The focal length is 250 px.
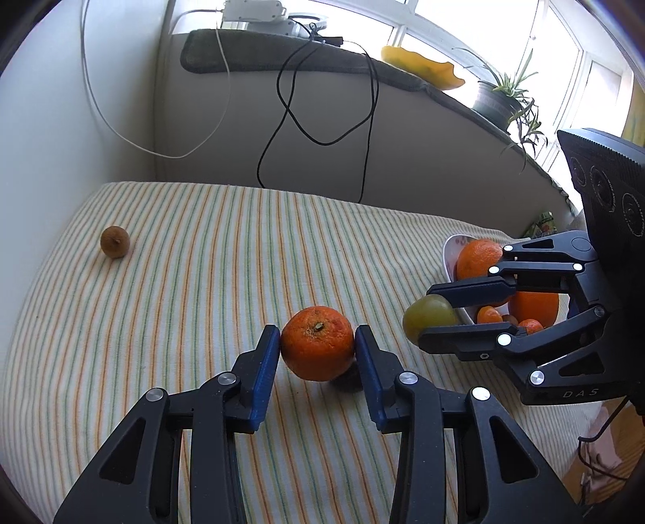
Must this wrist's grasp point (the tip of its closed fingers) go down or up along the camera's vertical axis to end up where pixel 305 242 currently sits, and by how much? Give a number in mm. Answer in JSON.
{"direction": "up", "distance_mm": 57}

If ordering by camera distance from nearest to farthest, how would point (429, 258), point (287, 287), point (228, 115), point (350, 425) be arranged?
point (350, 425) < point (287, 287) < point (429, 258) < point (228, 115)

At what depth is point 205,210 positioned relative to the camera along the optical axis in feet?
0.698

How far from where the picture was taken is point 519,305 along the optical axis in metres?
0.187

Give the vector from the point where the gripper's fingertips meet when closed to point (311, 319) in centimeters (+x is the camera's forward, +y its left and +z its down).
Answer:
(-0.9, 0.3, -0.9)

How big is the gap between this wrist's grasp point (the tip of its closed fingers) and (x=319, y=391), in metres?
0.040

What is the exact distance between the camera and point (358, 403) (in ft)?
0.440

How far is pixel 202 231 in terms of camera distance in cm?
19.4

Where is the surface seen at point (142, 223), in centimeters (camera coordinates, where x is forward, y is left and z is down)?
(18.1, 15.8, -4.0)

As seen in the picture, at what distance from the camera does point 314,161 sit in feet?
1.435

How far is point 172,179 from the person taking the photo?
1.307ft

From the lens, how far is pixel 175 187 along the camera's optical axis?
0.225 meters

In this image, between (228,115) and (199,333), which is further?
(228,115)

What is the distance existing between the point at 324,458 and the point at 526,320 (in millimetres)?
207

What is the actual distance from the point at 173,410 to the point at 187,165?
0.442 meters

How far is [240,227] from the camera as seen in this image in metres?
0.209

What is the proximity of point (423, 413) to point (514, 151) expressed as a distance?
736 millimetres

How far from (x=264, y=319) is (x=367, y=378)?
8.9cm

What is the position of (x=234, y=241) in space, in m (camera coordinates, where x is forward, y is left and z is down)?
(0.196, 0.069, -0.021)

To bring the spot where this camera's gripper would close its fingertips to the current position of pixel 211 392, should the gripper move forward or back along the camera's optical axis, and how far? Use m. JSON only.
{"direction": "back", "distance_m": 0.061}

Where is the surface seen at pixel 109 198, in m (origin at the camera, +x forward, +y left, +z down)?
(0.186, 0.221, -0.073)

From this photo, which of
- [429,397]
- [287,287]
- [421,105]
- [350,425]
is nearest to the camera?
[429,397]

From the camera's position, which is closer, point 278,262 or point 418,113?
point 278,262

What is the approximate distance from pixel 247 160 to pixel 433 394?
444mm

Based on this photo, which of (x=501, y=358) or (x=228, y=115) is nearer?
(x=501, y=358)

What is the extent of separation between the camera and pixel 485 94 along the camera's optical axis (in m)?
0.415

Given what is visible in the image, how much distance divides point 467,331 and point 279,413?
11.1cm
